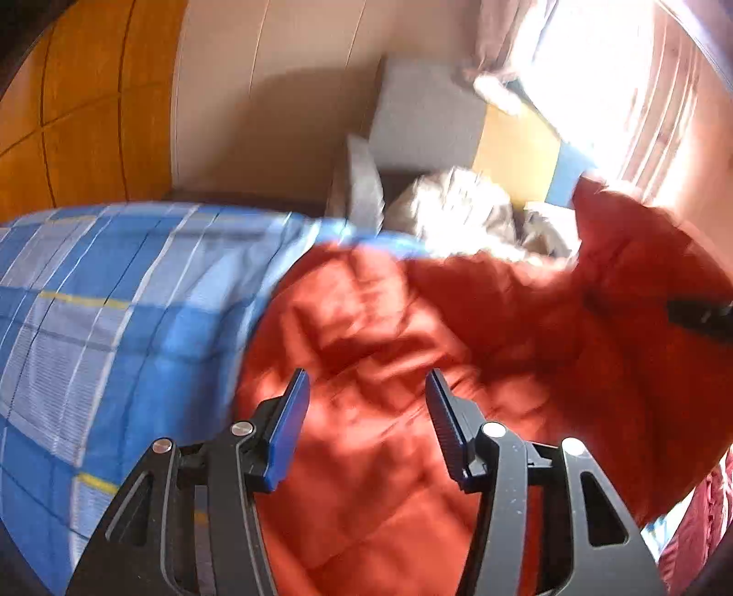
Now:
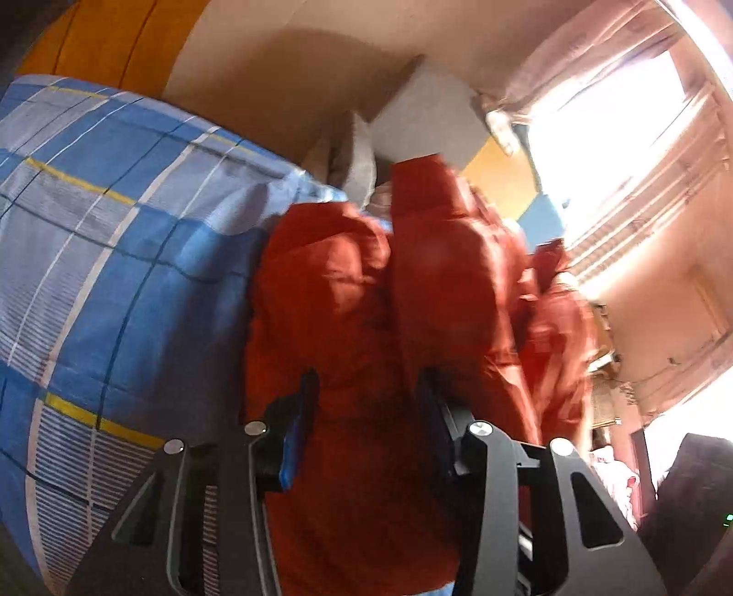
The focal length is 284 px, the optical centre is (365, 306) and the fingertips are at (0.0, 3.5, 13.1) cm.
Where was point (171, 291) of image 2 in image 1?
[164, 375]
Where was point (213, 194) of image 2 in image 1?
[194, 275]
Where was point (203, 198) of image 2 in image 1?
[186, 281]
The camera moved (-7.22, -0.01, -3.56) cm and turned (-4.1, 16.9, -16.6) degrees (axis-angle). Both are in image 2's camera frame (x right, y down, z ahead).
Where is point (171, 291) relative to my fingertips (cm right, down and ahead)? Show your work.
Match in image 1: (164, 375)
Lens distortion: too large to triangulate
Depth by eye ≈ 15.4 cm
Right of the camera ≈ -12.7 cm
Down from the camera ≈ -1.0 cm
From the fingertips = (right, down, depth) − fingertips = (-12.7, -1.0, 15.4) − (0.0, 3.5, 13.1) = (-12.7, -4.5, 2.3) cm
Is that point where the fingertips would close? no
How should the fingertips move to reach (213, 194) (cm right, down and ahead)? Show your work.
Match in image 1: (194, 275)
Lens distortion: significant, but it mostly cancels in the depth
Without the rotation = (194, 275) rotated by (4.1, -16.9, 16.6) degrees = (73, 167)
Parallax in x = 73 − 213 = -140 px
Pixels from centre = 73 − 365 = -292 px
Depth = (focal length × move right − pixels from centre × move ahead) / parallax = (284 × (-7.22) − (-292) × (-3.56)) / (-140) = (-2050.48 − 1039.52) / (-140) = -3090 / (-140) = 22.1 cm
Right of the camera ≈ -14.2 cm
Down from the camera ≈ -10.5 cm
From the fingertips = (right, down, depth) − fingertips = (-14.2, -10.5, 22.1) − (0.0, 3.5, 13.1) = (-14.2, -14.0, 9.0) cm
Is that point where the fingertips would close? no
